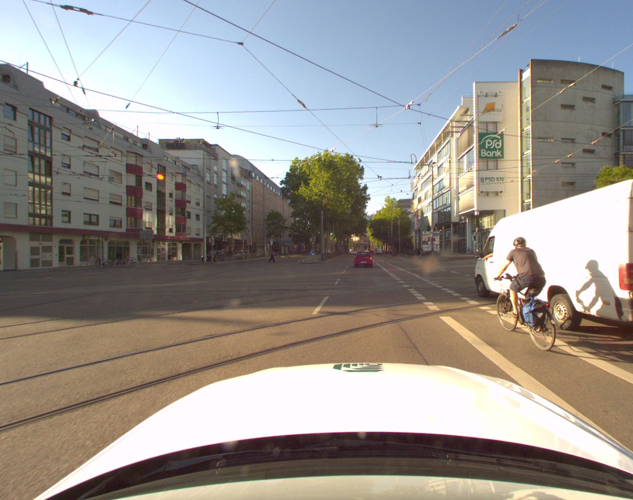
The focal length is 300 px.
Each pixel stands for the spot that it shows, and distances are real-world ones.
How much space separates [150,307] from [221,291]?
3.07 m

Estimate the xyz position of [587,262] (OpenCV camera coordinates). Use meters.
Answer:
(4.61, 0.21, 4.62)

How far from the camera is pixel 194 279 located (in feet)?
58.4

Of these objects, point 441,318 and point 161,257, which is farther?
point 161,257

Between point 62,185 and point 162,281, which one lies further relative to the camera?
point 62,185

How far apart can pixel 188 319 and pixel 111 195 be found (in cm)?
3982

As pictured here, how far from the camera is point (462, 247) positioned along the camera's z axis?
53.4 m

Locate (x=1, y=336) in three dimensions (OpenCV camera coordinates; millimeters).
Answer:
(-5788, 1591, 6451)

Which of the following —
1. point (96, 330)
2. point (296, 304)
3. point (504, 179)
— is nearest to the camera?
point (96, 330)

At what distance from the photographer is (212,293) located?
11598mm

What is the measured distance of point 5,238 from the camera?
29666 mm

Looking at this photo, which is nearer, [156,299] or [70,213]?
[156,299]

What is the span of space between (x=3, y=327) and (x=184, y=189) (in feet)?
166

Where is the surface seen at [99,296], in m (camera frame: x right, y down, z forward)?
(-7.33, 1.60, 11.46)

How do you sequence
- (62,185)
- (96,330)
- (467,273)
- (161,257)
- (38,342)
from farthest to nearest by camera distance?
1. (161,257)
2. (62,185)
3. (467,273)
4. (96,330)
5. (38,342)

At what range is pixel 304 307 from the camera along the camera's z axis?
8256mm

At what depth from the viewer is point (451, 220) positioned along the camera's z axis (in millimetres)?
54785

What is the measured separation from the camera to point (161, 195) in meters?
49.7

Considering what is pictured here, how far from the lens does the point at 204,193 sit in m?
62.8

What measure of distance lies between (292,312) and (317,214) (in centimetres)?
3567

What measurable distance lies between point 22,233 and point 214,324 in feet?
109

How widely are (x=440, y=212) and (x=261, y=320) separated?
204ft

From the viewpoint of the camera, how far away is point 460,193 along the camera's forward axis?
4852 centimetres
